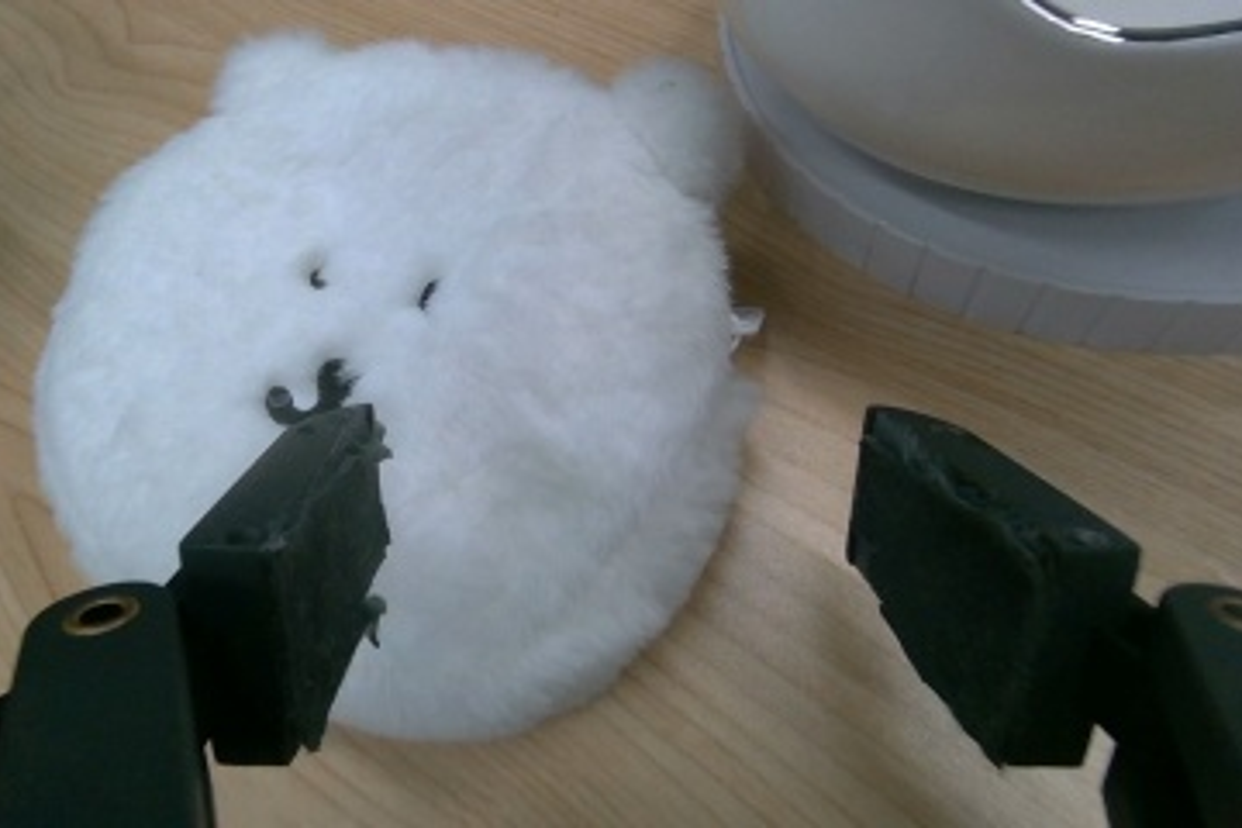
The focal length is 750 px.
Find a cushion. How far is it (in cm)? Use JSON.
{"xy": [398, 346], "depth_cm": 13.3}
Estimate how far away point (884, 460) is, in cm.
9.0
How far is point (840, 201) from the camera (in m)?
0.146
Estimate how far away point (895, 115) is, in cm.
10.4
